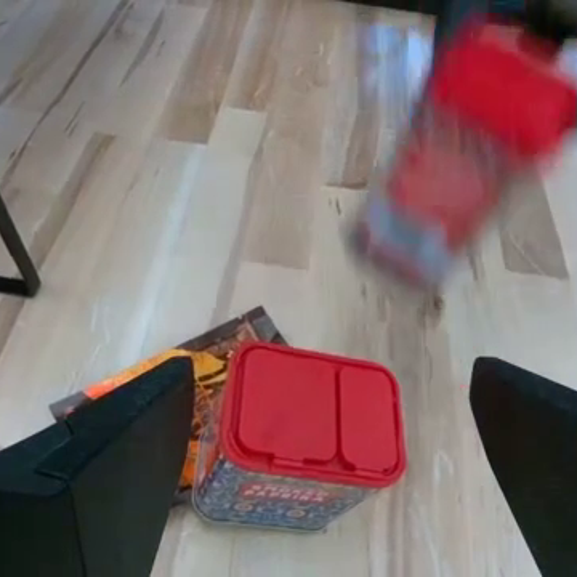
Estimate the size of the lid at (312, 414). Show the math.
Physical span ≈ 6.5 cm
Endpoints: (225, 402), (401, 428)
Apparent span = √((401 − 225)² + (428 − 402)²) = 178 px
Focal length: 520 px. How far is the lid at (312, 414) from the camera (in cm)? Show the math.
Depth = focal length × physical span ÷ apparent span = 520 × 6.5 ÷ 178 = 19.0 cm
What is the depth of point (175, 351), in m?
0.282
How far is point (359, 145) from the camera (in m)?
0.417
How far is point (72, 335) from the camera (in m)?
0.290
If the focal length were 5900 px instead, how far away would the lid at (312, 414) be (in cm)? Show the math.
Depth = focal length × physical span ÷ apparent span = 5900 × 6.5 ÷ 178 = 215.4 cm
